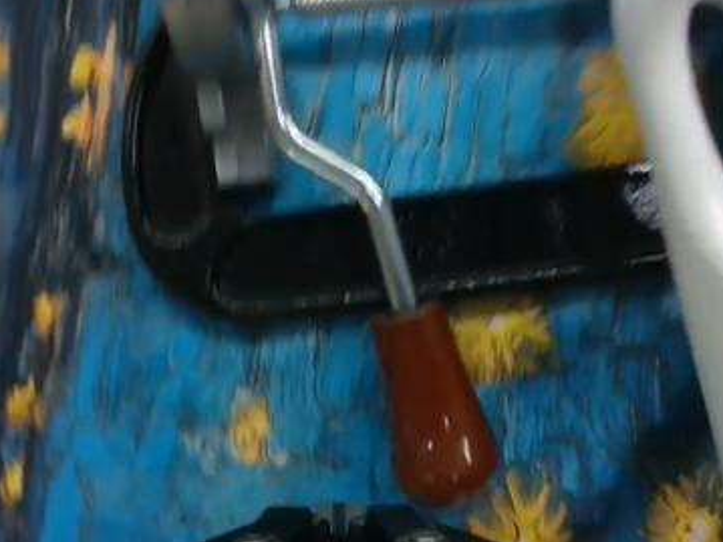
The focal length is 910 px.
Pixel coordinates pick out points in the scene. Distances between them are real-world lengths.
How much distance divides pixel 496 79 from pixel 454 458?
0.528 feet

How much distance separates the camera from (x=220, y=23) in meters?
0.318

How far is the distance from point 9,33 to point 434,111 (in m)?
0.188

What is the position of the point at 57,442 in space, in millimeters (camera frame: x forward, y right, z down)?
(386, -129, 73)

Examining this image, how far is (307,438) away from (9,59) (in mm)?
208

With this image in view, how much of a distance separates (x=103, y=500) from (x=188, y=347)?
73 millimetres

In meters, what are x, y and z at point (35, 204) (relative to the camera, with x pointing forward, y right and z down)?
(0.392, -0.140, -0.029)

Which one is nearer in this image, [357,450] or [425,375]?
[425,375]

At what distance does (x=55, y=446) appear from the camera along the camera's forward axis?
38.6 cm

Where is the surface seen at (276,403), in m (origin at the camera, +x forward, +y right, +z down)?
(0.383, -0.036, 0.056)

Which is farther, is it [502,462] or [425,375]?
[502,462]

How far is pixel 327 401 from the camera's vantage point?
38.2 centimetres

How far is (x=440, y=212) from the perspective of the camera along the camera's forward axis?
37.4 centimetres

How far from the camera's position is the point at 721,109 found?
0.374m

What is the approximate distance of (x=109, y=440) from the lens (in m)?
0.385

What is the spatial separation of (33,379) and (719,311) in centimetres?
27.4

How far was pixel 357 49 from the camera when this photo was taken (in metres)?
0.390

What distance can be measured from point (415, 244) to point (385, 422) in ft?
0.247

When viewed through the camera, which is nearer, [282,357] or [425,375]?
[425,375]

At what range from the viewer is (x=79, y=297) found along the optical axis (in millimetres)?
389

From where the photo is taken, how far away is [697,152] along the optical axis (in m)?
0.309
